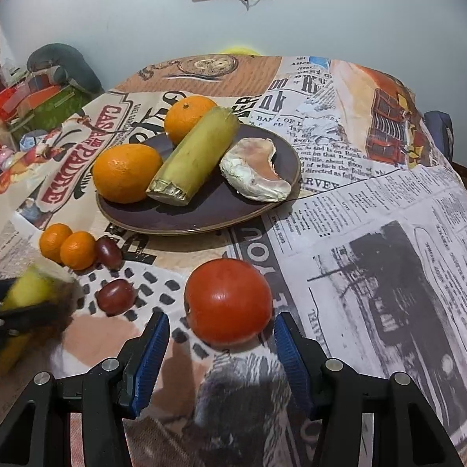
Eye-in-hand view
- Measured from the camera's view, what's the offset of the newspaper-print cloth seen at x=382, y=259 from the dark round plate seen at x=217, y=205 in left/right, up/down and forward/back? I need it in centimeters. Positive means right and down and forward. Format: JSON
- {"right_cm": 12.2, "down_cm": 4.2, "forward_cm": -4.0}
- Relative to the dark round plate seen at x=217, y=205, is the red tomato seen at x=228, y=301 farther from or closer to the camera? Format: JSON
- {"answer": "closer"}
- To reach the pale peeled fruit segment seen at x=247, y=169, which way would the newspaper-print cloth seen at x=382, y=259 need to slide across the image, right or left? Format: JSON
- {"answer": "left"}
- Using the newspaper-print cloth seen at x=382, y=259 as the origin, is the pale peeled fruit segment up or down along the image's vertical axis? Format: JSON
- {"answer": "up"}
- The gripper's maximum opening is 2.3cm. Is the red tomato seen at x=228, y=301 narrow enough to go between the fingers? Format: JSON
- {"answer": false}
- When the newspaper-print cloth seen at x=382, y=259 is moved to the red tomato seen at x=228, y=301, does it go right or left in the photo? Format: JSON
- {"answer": "left"}
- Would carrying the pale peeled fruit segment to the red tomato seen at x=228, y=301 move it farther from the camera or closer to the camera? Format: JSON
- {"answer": "closer"}
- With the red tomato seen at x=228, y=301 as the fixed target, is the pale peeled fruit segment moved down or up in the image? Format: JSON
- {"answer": "down"}
